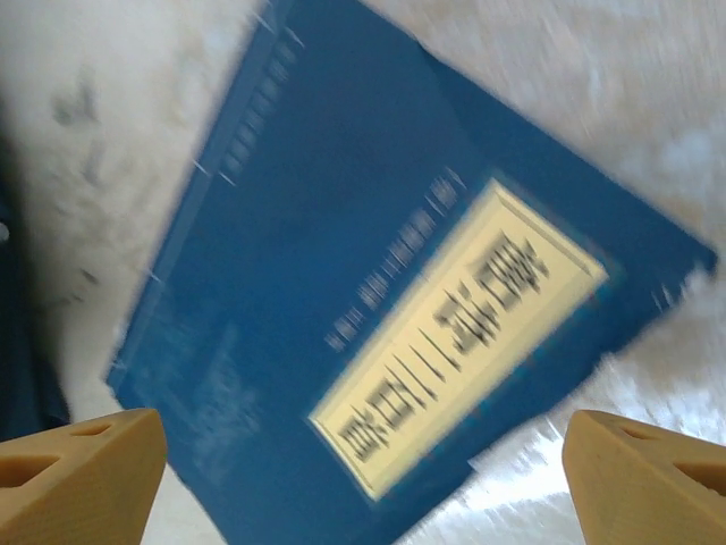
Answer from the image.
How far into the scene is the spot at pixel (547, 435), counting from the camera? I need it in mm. Its depth is about 121 mm.
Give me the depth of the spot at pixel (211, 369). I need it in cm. About 16.2 cm from the camera.
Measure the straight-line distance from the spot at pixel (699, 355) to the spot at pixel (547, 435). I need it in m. 0.042 m or so.
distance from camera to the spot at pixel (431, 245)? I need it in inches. Maybe 4.4 in.
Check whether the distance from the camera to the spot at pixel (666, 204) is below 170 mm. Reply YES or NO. YES
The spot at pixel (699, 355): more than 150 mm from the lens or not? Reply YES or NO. NO
